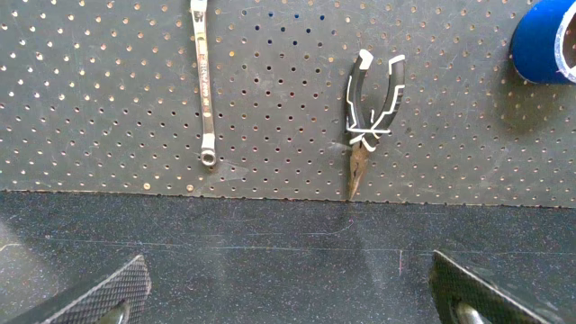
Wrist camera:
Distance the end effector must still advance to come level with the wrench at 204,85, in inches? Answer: about 8.9 inches
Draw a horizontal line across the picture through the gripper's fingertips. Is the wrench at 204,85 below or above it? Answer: above
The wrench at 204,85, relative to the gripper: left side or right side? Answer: left
